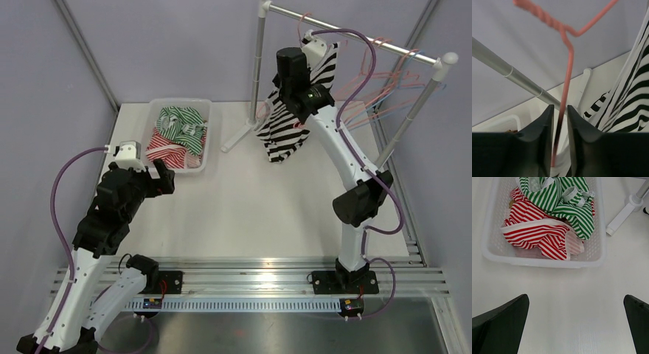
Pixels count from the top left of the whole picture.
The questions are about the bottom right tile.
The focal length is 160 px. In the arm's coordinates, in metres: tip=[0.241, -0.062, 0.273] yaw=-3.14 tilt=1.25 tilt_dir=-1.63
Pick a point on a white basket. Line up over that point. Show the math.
White basket: at (546, 262)
Spot straight below the gripper: (558, 326)
Gap right in the picture: about -0.038 m
Gap up in the picture: about 0.117 m
Picture right, in the arm's axes = (cos(yaw), sin(yaw)) = (cos(-3.14), sin(-3.14)) = (-1.000, -0.002)
Picture up, in the arm's axes = (-sin(yaw), cos(yaw)) = (0.002, -1.000)
Move = gap right * picture right + gap up * picture up = -0.038 * (-1.000, -0.002) + 0.117 * (0.002, -1.000) = (0.038, -0.117) m
Goal = tip + move = (0.241, -0.062) + (0.038, -0.117) = (0.279, -0.179) m
Length of the move = sqrt(0.038^2 + (-0.117)^2) = 0.123 m
Lined up already (within 0.02 m)? 0.123 >= 0.02, so no
